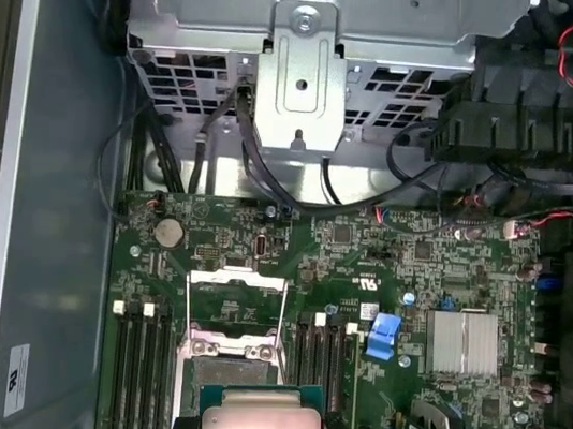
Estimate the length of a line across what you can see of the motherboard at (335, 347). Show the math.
Actual size ≈ 30.0 cm
Edge pixels: (104, 331), (533, 361)
Size in the image = sqrt((533 - 104)^2 + (361 - 331)^2) = 430 px
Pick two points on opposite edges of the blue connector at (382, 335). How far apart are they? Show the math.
Actual size ≈ 3.0 cm
Edge pixels: (377, 357), (388, 315)
Size in the image = sqrt((388 - 377)^2 + (357 - 315)^2) = 43 px
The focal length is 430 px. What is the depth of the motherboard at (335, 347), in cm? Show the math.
Distance = focal length * actual size / size in the image = 430 * 30.0 / 430 = 30.0 cm
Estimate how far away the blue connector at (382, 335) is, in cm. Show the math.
Distance = focal length * actual size / size in the image = 430 * 3.0 / 43 = 30.0 cm
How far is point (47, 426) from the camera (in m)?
0.224
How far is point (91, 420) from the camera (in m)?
0.291
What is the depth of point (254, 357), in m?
0.293
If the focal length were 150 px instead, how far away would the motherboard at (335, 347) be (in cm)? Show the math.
Distance = focal length * actual size / size in the image = 150 * 30.0 / 430 = 10.5 cm
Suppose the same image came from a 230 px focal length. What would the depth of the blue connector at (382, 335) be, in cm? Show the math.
Distance = focal length * actual size / size in the image = 230 * 3.0 / 43 = 16.0 cm
